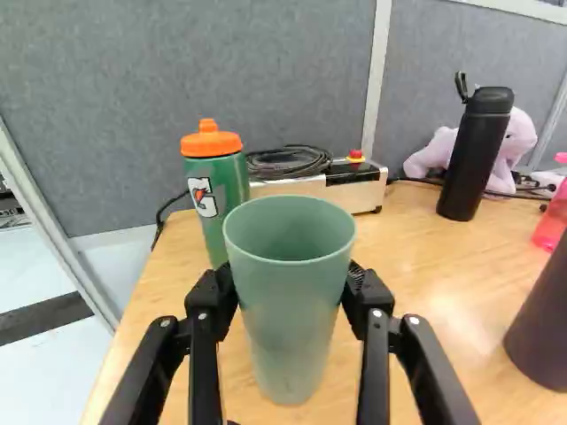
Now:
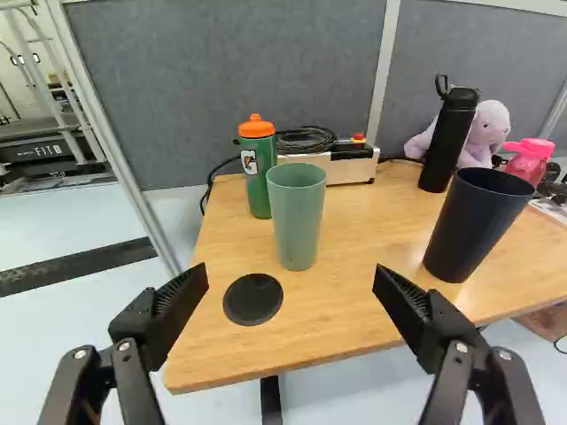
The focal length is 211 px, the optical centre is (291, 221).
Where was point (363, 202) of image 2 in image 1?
[375, 241]
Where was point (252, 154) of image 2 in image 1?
[206, 184]
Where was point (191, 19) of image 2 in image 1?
[128, 9]
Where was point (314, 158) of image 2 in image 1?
[304, 186]
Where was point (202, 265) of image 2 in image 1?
moved
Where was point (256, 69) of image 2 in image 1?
[220, 74]
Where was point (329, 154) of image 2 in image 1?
[323, 178]
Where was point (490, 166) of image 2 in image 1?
[513, 184]
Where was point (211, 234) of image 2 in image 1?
[144, 316]
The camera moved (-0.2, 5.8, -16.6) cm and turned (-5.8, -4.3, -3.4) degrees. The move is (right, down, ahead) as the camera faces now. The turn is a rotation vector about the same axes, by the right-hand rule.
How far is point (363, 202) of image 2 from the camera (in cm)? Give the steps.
Same point in image 1: (375, 241)
Lens distortion: small
Without the rotation = (375, 241) rotated by (5.8, 4.3, 3.4) degrees = (393, 225)
Disparity in x = 393 - 363 = 30 px
Pixels from centre = 393 - 291 = 102 px
Depth = (focal length × move right - pixels from centre × move ahead) / disparity = (211 × (-0.2) - 102 × (-16.6)) / 30 = (-42.2 - (-1693.2)) / 30 = 1651 / 30 = 55.0 cm
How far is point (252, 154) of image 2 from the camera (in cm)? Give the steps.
Same point in image 1: (206, 184)
Lens distortion: small
Without the rotation = (206, 184) rotated by (5.8, 4.3, 3.4) degrees = (225, 158)
Disparity in x = 225 - 252 = -27 px
Pixels from centre = 225 - 291 = -66 px
Depth = (focal length × move right - pixels from centre × move ahead) / disparity = (211 × (-0.2) - (-66) × (-16.6)) / (-27) = (-42.2 - 1095.6) / (-27) = -1137.8 / (-27) = 42.1 cm
